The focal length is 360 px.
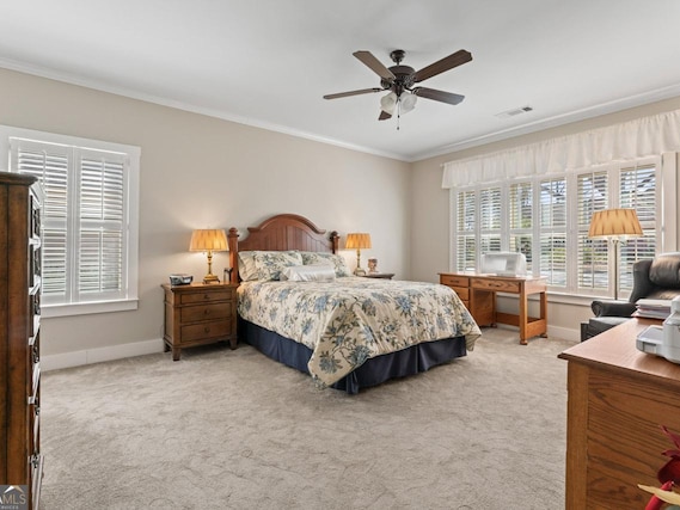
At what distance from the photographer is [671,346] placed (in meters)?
0.94

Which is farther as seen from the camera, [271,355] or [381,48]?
[271,355]

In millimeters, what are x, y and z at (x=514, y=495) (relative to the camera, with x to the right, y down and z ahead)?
(785, 1082, 1653)

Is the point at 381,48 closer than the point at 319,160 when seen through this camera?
Yes

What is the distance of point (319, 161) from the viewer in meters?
5.16

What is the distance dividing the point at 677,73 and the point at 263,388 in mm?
4541

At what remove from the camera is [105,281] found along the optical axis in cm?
355

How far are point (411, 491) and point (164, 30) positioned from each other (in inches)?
130

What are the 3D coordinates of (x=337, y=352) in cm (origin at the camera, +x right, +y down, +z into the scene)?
(-2, 72, 267)

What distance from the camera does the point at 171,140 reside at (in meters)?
3.93

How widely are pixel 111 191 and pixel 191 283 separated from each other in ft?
3.93

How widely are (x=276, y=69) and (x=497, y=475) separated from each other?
3360mm

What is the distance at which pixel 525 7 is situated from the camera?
241 cm

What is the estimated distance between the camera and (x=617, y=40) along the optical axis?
2.77 m

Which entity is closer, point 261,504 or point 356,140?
point 261,504

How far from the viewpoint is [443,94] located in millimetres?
2976

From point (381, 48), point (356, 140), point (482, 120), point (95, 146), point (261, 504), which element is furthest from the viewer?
point (356, 140)

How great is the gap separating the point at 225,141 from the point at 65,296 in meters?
2.31

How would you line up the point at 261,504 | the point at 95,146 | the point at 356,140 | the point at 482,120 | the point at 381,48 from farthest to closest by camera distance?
1. the point at 356,140
2. the point at 482,120
3. the point at 95,146
4. the point at 381,48
5. the point at 261,504

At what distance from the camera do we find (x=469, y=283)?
15.7 ft

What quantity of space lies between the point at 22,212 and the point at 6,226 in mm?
57

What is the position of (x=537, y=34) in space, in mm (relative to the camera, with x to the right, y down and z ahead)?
(1443, -1619, 2691)

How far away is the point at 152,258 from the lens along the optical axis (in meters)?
3.82
